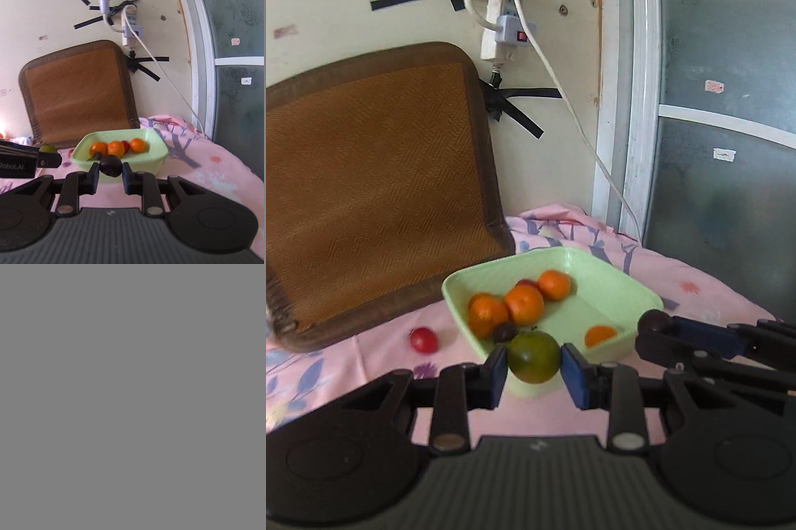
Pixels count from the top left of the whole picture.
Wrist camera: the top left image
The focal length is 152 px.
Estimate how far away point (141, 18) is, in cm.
43.1
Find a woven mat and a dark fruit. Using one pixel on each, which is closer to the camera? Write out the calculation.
Woven mat: at (78, 97), depth ≈ 48.3 cm
Dark fruit: at (110, 165), depth ≈ 13.1 cm
Depths: 13.1 < 48.3
Closer: dark fruit
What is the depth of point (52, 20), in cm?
40.9
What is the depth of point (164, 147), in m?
0.26
